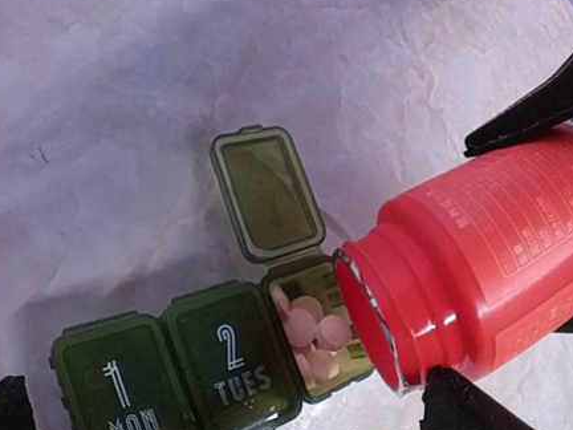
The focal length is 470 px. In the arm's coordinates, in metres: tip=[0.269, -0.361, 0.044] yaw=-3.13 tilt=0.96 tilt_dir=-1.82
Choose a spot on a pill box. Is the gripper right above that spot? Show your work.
Pill box: pixel (212, 373)
Going straight down, the gripper lands at: (209, 402)
Gap right in the image: about 0.001 m
Gap up in the image: about 0.007 m
Image right, in the arm's axes = (cos(yaw), sin(yaw)) = (cos(-3.13), sin(-3.13)) = (-1.000, -0.012)
Image up, in the arm's axes = (-sin(yaw), cos(yaw)) = (0.012, -1.000)
Move = gap right * image right + gap up * image up = 0.001 * (-1.000, -0.012) + 0.007 * (0.012, -1.000) = (-0.001, -0.007) m
Goal = tip + move = (0.269, -0.361) + (-0.001, -0.007) = (0.268, -0.368) m
Distance to move = sqrt((-0.001)^2 + (-0.007)^2) = 0.007 m
Lined up (within 0.02 m)? 0.007 < 0.02, so yes
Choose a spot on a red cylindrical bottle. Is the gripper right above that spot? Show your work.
Red cylindrical bottle: pixel (487, 256)
Going straight down, the gripper lands at: (209, 402)
Gap right in the image: about 0.041 m
Gap up in the image: about 0.025 m
Image right, in the arm's axes = (cos(yaw), sin(yaw)) = (cos(-3.13), sin(-3.13)) = (-1.000, -0.012)
Image up, in the arm's axes = (-sin(yaw), cos(yaw)) = (0.012, -1.000)
Move = gap right * image right + gap up * image up = 0.041 * (-1.000, -0.012) + 0.025 * (0.012, -1.000) = (-0.041, -0.025) m
Goal = tip + move = (0.269, -0.361) + (-0.041, -0.025) = (0.228, -0.386) m
Distance to move = sqrt((-0.041)^2 + (-0.025)^2) = 0.048 m
Lined up (within 0.02 m)? 0.048 >= 0.02, so no
